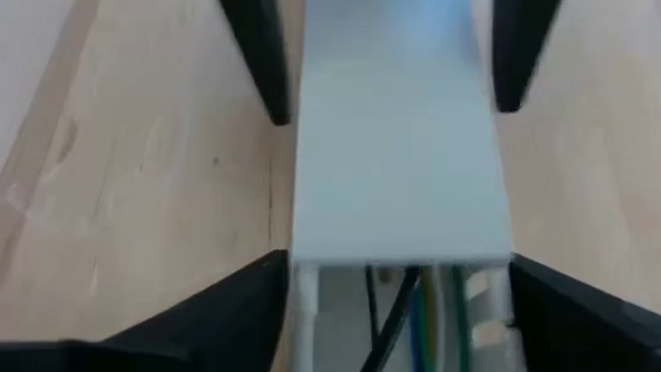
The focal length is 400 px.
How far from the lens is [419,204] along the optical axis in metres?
0.091

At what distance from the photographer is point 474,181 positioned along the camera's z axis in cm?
9.3

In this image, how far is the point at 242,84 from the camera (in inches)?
6.69

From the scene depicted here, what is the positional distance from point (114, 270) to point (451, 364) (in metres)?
0.115

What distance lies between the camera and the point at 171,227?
144 mm

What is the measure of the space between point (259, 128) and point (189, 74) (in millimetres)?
41

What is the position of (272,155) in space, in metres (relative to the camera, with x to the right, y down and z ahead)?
(-0.022, -0.012, 0.155)

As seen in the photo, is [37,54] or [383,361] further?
[37,54]

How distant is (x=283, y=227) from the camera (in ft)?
0.469

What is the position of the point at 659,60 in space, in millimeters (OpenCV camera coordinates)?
(149, -57, 172)

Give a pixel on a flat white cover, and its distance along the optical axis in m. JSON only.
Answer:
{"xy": [398, 162], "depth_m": 0.096}

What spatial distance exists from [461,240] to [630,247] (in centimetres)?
9.5

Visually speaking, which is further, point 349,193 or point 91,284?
point 91,284

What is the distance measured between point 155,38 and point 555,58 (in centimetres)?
17.8

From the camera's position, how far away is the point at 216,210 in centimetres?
14.6

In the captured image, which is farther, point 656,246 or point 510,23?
point 656,246

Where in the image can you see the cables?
(417, 334)

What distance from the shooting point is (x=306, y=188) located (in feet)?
0.308

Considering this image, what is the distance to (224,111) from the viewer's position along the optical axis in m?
0.164
